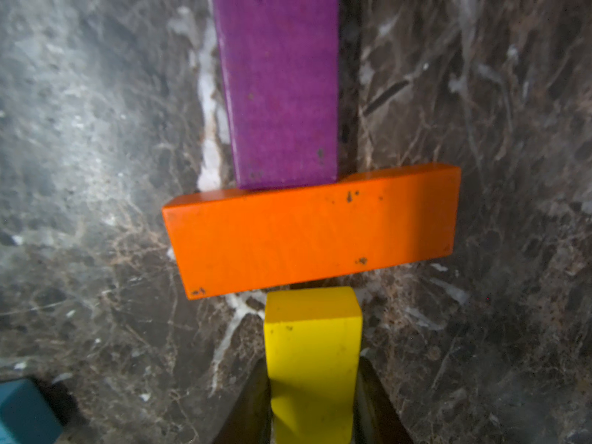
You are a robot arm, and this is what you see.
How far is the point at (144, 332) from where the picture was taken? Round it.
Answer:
10 cm
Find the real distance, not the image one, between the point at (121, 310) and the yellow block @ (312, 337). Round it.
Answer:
7 cm
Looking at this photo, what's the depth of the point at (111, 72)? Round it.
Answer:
7 cm
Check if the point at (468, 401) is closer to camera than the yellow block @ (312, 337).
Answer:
nope
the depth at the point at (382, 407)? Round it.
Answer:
7 cm
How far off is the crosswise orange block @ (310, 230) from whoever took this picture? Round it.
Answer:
8 cm
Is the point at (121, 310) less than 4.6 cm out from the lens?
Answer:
nope
